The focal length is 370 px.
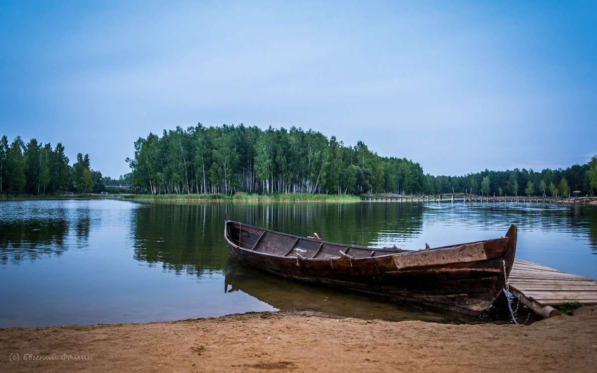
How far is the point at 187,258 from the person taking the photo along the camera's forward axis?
1397cm

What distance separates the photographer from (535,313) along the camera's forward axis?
7.36 meters

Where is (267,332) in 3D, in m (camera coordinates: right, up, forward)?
(-0.50, -2.33, 5.91)

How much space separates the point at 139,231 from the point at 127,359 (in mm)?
19302

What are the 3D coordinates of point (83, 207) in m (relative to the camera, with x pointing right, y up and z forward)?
(-27.22, -2.68, 47.03)

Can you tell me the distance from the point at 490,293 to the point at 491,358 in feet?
10.3

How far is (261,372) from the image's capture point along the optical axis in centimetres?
418

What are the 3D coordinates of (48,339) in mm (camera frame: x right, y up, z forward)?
(-3723, -2278, 5523)

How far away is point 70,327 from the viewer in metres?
6.29

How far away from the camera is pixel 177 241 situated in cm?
1809

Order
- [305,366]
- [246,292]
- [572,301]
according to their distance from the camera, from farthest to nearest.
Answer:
[246,292] → [572,301] → [305,366]

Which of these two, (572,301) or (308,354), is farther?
(572,301)

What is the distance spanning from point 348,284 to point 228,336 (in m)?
4.28

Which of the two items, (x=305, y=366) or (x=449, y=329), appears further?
(x=449, y=329)

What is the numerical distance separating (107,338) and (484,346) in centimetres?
536

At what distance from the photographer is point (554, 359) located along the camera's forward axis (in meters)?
4.48

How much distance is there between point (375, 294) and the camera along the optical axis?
8883mm

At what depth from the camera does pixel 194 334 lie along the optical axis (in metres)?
5.72

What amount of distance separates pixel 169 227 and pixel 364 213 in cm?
2328

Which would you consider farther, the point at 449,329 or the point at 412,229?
the point at 412,229

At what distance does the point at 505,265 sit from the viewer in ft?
23.3

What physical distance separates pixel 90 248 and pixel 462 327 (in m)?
15.1

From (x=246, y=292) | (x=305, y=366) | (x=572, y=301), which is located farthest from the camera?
(x=246, y=292)
